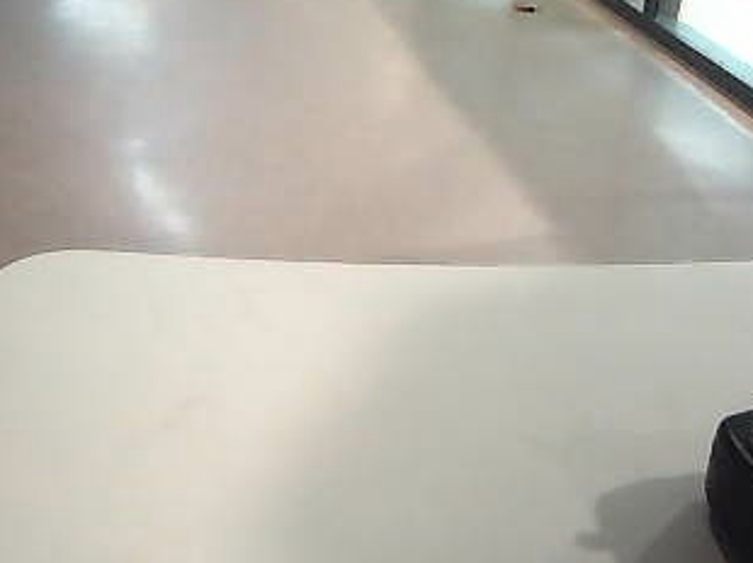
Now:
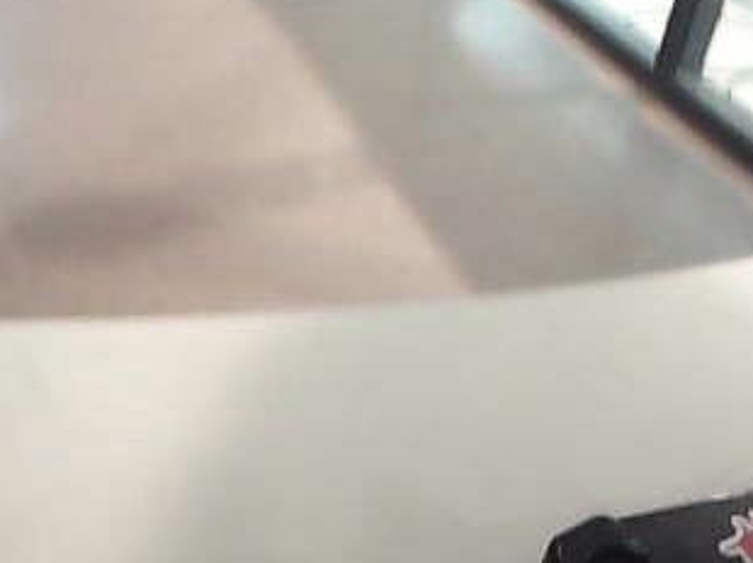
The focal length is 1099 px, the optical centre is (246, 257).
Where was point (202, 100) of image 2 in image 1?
[393, 189]
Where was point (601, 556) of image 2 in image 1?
out of view
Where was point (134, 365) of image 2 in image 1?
[331, 295]
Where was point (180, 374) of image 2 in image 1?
[372, 304]
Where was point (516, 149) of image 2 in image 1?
[715, 243]
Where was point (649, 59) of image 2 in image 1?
out of view
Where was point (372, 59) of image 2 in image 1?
[565, 156]
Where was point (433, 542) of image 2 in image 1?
[607, 439]
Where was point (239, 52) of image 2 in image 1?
[430, 146]
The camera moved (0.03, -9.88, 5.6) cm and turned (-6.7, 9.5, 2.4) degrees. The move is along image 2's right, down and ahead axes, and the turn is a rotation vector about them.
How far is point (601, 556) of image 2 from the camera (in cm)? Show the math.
Match in image 1: out of view, so can't triangulate
Depth ≈ 39.3 cm
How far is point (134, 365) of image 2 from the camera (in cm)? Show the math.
Match in image 1: (331, 295)
Lens distortion: small
Without the rotation = (331, 295) rotated by (6.7, -9.5, -2.4) degrees = (147, 166)
Shift in y = 166 - 365 = -199 px
Pixels from centre = 166 - 257 = -91 px
Depth = (focal length * move down - pixels from centre * move ahead) / shift = (1099 * (-9.88) - (-91) * 5.6) / (-199) = (-10858.12 - (-509.6)) / (-199) = -10348.52 / (-199) = 52.0 cm
